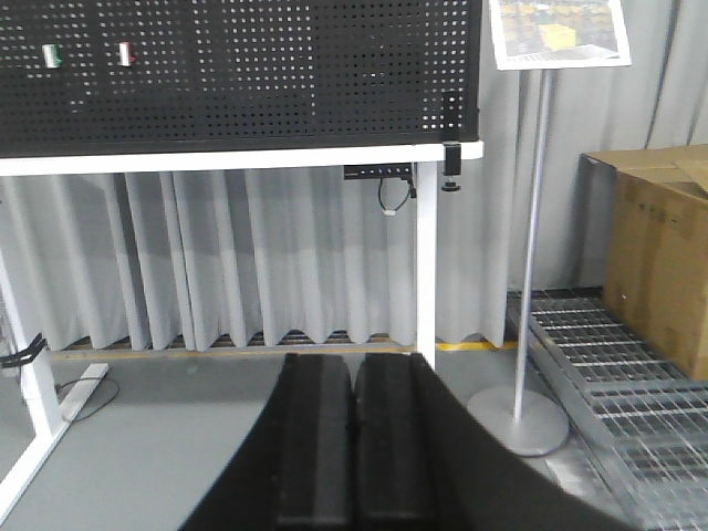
lens-to-surface at column 181, row 164 distance: 1.01 meters.
lens-to-surface at column 73, row 397 distance: 1.73 meters.
lens-to-surface at column 499, row 388 distance: 1.68 meters.
lens-to-surface at column 172, row 278 distance: 1.89 meters.
lens-to-surface at column 162, row 19 distance: 0.95 meters.
